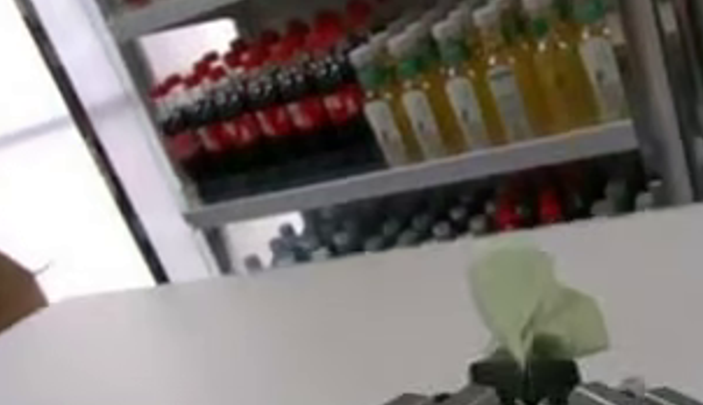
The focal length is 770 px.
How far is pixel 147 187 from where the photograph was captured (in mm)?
2554

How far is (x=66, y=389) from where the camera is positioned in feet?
2.319

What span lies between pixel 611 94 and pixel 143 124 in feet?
5.676

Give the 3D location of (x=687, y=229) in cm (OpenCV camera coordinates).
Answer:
(23.1, 1.9, 50.0)

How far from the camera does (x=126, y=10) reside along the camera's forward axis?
1432 millimetres

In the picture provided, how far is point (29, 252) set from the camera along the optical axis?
3.004 meters

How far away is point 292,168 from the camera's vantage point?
136.1cm

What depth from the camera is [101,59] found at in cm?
241.2

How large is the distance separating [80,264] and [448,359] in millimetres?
2604

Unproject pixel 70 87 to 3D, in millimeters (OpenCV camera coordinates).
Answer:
(-456, -192, 1403)

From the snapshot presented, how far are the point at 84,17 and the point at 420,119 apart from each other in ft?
4.987

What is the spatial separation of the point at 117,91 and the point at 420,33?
4.887ft

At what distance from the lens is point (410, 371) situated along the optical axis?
48.9 centimetres

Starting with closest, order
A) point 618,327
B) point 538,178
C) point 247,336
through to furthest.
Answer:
point 618,327 < point 247,336 < point 538,178

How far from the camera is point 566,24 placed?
1.019m

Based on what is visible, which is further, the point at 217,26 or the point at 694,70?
the point at 217,26

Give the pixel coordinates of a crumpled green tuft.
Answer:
(531, 308)

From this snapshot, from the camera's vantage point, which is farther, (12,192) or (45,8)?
(12,192)
